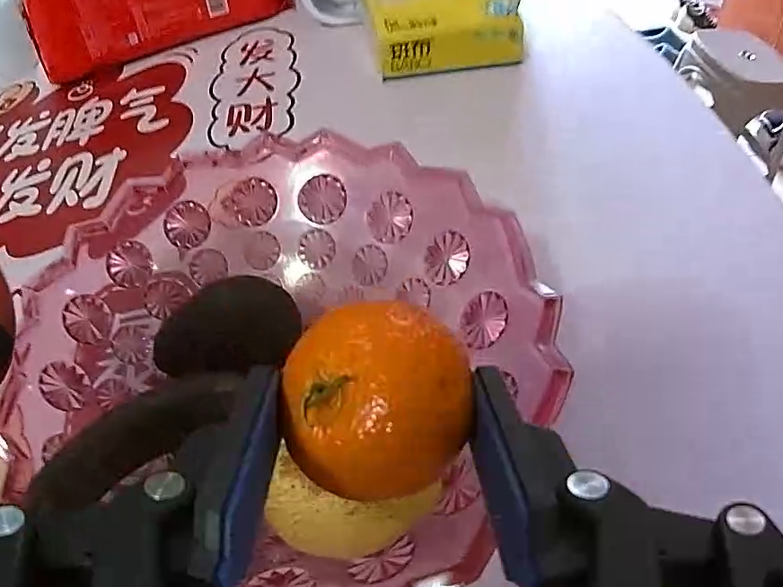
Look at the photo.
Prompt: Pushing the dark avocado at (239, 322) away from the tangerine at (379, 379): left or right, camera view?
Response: left

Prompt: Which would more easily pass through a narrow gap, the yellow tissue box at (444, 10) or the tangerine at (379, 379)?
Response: the tangerine

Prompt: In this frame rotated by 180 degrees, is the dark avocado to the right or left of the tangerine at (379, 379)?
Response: right

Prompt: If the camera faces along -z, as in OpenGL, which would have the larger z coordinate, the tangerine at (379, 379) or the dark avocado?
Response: the tangerine

